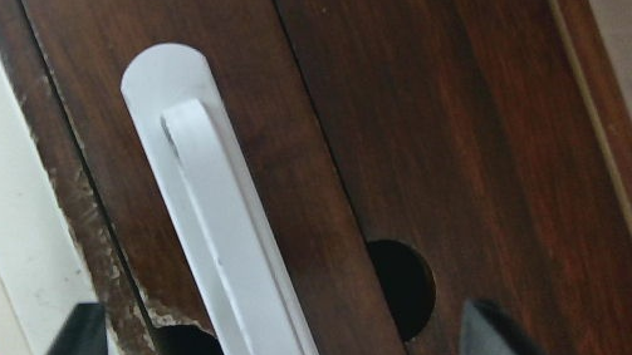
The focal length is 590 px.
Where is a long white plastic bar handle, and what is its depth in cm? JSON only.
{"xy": [170, 90], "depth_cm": 19.1}
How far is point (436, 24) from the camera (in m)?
0.21
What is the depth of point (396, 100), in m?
0.21
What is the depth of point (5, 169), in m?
0.20
